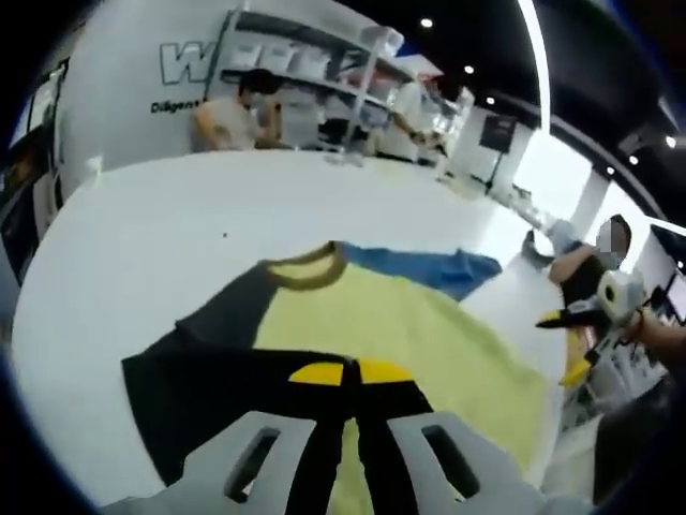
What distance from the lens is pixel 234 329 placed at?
0.20 metres

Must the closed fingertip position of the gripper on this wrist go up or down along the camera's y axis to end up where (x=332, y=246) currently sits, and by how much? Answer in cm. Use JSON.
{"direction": "up", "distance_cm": 6.9}

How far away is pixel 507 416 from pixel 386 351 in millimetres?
194

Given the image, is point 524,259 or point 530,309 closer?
point 530,309

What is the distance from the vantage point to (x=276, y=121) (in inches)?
48.27

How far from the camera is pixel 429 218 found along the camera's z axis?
0.64 metres

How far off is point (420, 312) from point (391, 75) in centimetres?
318.3

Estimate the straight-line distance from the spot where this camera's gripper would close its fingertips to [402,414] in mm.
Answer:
67

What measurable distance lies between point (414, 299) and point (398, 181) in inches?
27.68

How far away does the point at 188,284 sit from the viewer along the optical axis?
0.23 metres

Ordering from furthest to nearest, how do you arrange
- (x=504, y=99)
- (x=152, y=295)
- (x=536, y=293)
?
(x=504, y=99), (x=536, y=293), (x=152, y=295)

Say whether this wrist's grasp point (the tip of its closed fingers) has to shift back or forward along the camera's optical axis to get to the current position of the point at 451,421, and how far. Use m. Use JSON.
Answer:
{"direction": "back", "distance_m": 0.073}

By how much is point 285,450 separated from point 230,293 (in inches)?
9.13

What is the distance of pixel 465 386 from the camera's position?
0.21 m

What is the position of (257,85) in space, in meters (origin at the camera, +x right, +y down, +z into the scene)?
(-0.531, -1.019, 0.985)

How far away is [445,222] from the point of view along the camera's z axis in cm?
66.1

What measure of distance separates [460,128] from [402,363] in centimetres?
507.6

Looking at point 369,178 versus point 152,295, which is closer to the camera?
point 152,295

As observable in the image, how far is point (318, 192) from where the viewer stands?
0.57m

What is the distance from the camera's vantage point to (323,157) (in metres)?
0.93

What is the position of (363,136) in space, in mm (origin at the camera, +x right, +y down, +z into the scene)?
(193, -1434, 2436)

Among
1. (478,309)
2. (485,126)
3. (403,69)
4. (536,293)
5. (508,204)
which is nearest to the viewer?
(478,309)

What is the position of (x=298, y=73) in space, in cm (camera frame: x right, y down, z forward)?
(-44.9, -168.5, 154.7)

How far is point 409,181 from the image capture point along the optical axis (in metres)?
0.97

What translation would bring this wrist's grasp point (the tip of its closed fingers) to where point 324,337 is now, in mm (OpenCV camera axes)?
(-22, 35, 109)

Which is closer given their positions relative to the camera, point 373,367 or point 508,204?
point 373,367

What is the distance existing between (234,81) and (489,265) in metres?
2.44
